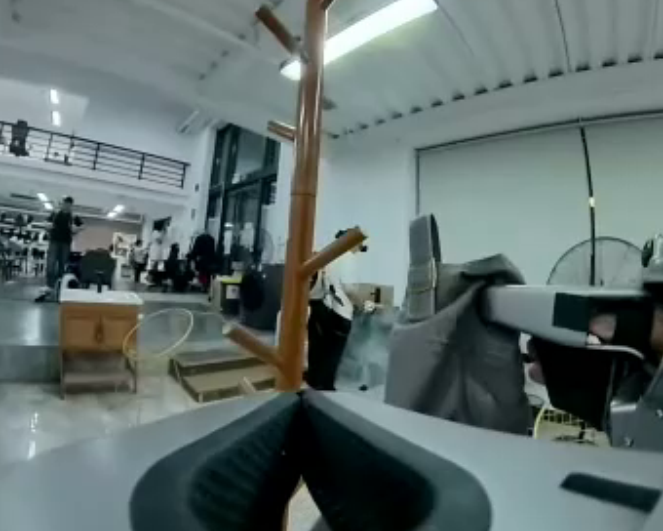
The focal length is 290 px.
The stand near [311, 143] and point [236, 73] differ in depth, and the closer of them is the stand near [311, 143].
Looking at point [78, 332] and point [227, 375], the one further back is point [227, 375].
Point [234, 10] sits 1.76 metres from the camera.
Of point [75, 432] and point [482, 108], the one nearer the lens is point [75, 432].
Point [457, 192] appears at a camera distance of 3.29 metres.
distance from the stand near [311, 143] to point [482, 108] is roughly 3.39 metres
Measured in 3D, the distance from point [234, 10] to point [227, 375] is 3.30 metres.
